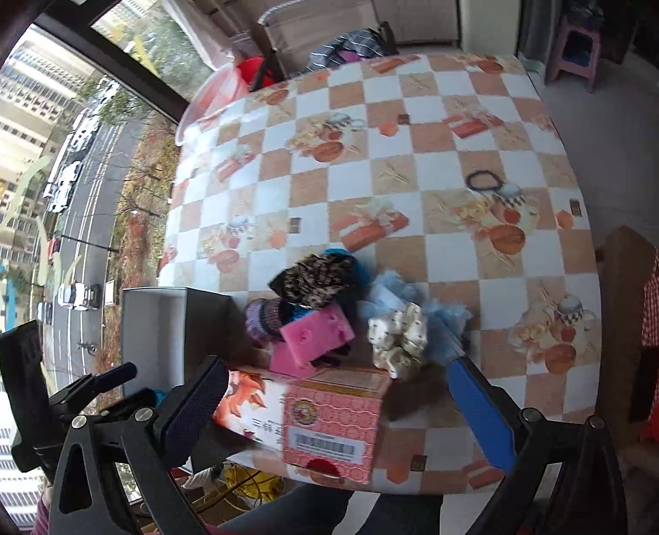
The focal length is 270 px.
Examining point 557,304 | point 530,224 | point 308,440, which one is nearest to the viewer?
point 308,440

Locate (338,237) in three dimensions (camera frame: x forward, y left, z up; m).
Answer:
(0.371, -0.012, 0.042)

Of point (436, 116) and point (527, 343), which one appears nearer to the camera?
point (527, 343)

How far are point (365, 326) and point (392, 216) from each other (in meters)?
0.150

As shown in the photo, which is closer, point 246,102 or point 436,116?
point 436,116

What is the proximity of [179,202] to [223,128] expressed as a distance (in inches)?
7.60

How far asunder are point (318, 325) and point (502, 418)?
0.230m

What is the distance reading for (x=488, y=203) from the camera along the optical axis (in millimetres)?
307

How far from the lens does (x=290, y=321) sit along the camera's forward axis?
1.084ft

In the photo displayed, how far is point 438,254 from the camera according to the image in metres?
0.320

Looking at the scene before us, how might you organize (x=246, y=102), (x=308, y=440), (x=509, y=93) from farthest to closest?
(x=246, y=102) > (x=509, y=93) > (x=308, y=440)

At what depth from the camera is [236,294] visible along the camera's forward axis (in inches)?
16.19

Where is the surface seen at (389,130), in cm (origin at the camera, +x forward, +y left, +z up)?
(37.7, -9.4, 21.8)

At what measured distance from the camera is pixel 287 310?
1.107 feet

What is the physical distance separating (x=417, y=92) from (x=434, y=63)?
3.64 inches

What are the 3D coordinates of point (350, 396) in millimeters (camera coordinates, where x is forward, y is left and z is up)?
(179, -15, -94)

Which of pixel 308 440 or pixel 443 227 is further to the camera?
pixel 443 227

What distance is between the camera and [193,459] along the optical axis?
0.897ft

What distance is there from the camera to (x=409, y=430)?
28.4 centimetres

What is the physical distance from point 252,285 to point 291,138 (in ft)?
0.872

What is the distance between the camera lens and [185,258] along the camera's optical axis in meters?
0.473

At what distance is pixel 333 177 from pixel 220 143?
30.1 cm

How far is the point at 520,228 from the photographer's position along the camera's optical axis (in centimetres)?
28.6
